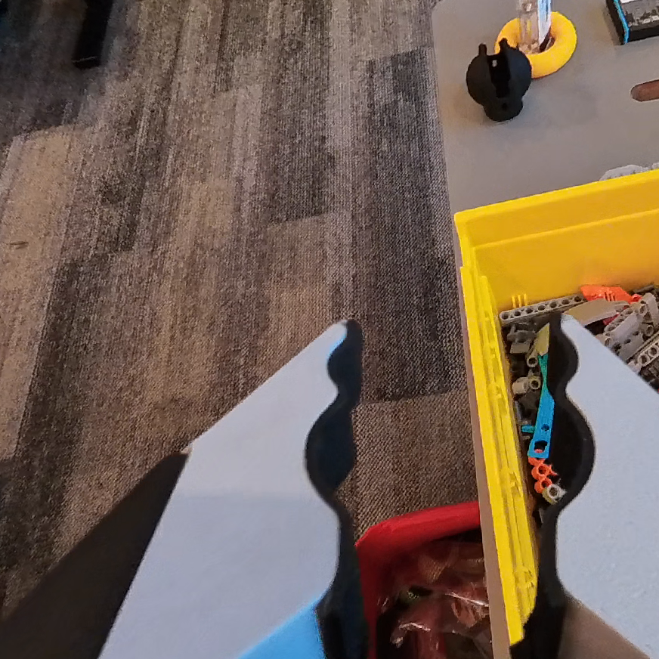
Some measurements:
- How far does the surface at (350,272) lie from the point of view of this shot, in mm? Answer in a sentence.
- Looking through the camera, the surface at (350,272) is about 1387 mm away.
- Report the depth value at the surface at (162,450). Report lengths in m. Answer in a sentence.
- The camera sees the surface at (162,450) at a depth of 1.328 m.
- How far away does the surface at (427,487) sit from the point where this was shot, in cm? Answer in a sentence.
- In camera coordinates, the surface at (427,487) has a depth of 108.5 cm.
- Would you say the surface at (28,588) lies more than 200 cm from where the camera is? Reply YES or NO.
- NO
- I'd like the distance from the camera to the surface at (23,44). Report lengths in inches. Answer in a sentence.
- Relative to the camera, the surface at (23,44) sits at a depth of 89.2 in.
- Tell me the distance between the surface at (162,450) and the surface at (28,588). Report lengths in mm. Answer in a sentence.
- In the real scene, the surface at (162,450) and the surface at (28,588) are separated by 343 mm, point to point.
